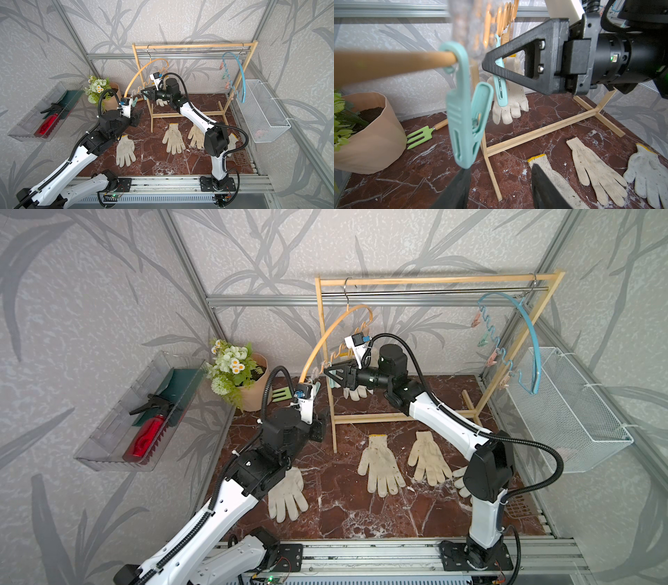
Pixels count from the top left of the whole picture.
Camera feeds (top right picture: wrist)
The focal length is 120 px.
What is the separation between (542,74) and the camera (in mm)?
118

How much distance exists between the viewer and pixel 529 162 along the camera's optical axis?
0.421m

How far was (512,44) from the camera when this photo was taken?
117 mm

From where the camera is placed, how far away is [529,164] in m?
0.421

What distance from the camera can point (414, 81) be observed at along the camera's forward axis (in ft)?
1.612

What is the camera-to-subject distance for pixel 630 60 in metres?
0.123

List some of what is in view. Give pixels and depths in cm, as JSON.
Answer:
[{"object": "green hand fork", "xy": [420, 135], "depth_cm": 47.9}]

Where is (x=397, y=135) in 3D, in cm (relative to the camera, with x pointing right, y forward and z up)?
(-34.4, 39.0, -9.8)

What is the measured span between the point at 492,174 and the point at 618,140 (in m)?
0.565

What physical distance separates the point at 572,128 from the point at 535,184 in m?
0.561

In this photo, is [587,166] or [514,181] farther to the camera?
[587,166]

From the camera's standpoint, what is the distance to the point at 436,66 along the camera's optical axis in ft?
0.151

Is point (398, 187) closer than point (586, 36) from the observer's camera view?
No

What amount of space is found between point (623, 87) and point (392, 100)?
2.378 ft

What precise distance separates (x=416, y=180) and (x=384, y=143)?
14.4 cm

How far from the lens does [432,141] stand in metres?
0.468

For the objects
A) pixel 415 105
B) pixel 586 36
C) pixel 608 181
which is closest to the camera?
pixel 586 36

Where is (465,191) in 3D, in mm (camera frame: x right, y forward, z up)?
(-25, 84, -59)
